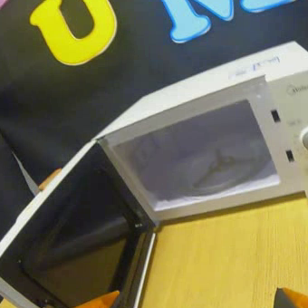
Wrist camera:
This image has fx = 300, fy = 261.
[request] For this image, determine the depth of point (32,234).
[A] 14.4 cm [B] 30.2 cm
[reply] B
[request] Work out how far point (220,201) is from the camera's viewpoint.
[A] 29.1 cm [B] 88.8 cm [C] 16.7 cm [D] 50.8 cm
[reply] D
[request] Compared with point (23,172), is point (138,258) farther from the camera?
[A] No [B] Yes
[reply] A
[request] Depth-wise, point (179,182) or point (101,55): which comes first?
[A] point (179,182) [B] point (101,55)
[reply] A
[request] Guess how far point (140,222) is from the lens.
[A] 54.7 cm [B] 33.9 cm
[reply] A
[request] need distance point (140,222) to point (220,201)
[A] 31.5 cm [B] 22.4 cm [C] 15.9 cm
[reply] C
